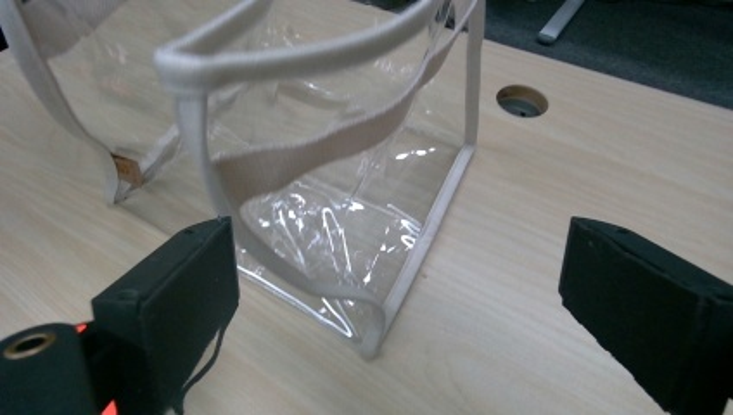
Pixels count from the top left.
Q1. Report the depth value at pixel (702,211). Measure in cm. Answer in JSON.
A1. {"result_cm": 29.1}

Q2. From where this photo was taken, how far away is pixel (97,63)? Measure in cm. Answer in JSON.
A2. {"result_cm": 42.2}

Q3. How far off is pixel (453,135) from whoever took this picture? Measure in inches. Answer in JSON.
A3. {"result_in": 13.5}

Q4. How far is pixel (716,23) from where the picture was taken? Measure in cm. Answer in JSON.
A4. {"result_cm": 157.7}

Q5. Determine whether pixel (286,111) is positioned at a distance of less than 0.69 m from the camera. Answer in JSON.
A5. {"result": true}

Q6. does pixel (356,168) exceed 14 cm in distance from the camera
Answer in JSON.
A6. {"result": true}

